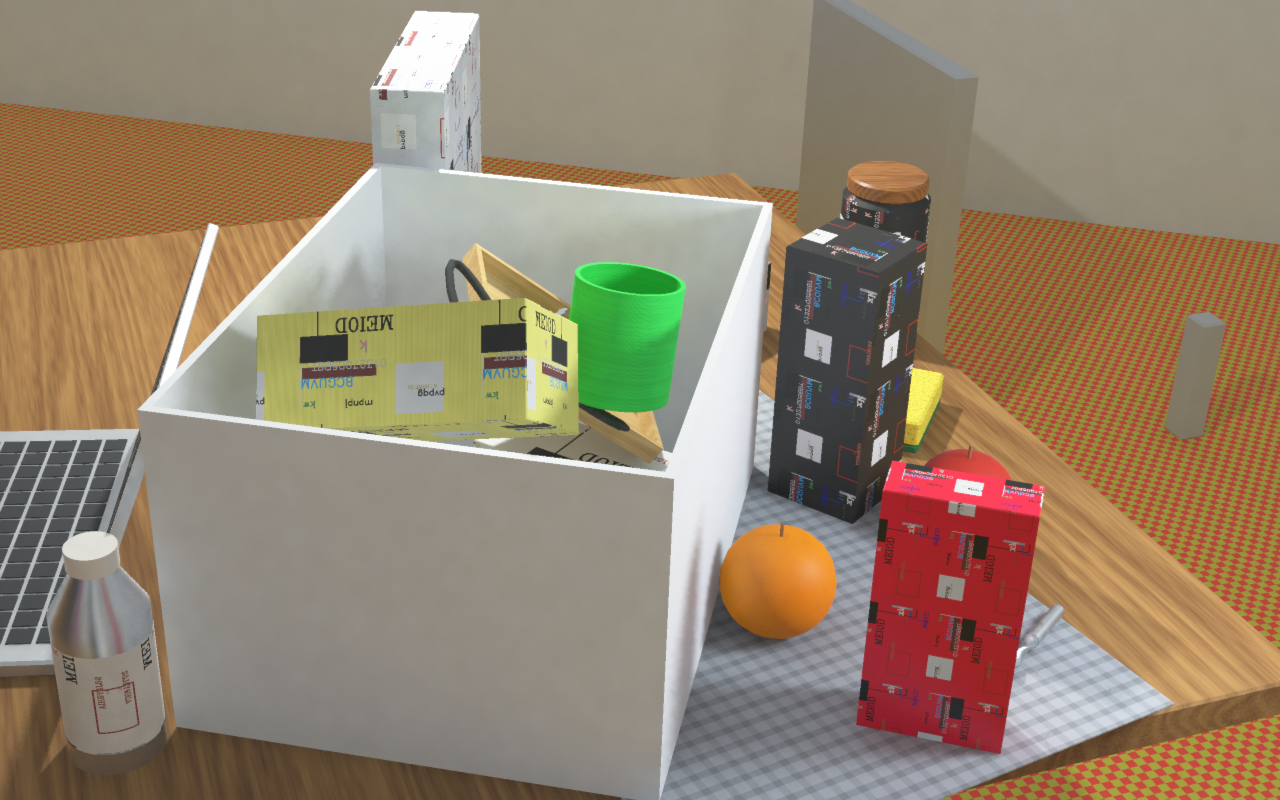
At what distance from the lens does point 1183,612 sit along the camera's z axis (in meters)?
1.20

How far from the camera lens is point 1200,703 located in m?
1.11

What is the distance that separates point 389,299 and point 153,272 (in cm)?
40.4

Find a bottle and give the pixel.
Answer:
(105, 660)

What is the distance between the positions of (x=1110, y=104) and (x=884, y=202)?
2.52m

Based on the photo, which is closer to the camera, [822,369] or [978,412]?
[822,369]

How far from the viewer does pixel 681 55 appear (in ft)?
13.05

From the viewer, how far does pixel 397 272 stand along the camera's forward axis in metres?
1.33

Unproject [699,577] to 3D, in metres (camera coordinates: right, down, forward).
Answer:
(0.037, 0.110, 1.072)

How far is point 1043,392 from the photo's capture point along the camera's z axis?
319.8 cm

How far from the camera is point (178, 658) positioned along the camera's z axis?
1.03 meters

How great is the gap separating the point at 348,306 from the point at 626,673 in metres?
0.42

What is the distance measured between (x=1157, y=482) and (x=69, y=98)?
2899 mm

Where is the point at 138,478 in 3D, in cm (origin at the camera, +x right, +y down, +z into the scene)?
(-30.0, 4.7, 103.1)

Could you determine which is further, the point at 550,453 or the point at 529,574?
the point at 550,453

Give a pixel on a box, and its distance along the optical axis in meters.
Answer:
(422,370), 0.984 meters

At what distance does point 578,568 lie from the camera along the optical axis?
939mm

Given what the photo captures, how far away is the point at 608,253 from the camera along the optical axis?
1.28 meters

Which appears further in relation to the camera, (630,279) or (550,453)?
(550,453)
